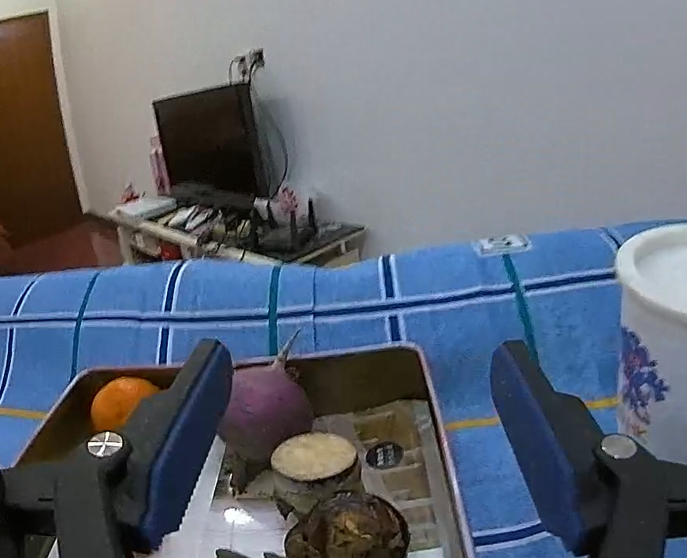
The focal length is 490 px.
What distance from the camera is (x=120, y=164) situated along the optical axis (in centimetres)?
309.9

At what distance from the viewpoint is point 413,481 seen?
8.50 inches

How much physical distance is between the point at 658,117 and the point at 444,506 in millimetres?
1031

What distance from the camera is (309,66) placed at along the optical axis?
153.5 cm

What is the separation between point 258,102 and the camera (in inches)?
70.17

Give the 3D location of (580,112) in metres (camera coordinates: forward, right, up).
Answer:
(0.993, 0.560, 0.381)

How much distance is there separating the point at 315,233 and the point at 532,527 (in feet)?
4.748

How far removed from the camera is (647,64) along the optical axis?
829 mm

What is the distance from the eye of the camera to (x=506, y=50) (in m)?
1.057

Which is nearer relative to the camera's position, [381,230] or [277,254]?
[277,254]

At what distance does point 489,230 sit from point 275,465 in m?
1.212

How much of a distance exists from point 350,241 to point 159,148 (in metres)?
1.291

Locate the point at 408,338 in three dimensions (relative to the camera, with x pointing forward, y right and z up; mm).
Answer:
(281, 38, -35)

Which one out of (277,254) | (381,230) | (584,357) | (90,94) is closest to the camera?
(584,357)

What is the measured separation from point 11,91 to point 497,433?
4668 millimetres

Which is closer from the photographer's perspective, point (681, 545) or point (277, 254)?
point (681, 545)

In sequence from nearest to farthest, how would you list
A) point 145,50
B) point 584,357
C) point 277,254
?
point 584,357 < point 277,254 < point 145,50

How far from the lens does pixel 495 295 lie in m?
0.281

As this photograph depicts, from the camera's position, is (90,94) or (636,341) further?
(90,94)

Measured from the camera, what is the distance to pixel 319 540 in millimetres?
160

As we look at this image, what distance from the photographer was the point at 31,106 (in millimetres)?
3509

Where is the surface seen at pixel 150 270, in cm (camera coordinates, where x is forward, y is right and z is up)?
(34.7, -14.6, 0.4)

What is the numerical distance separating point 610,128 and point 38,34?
180.15 inches
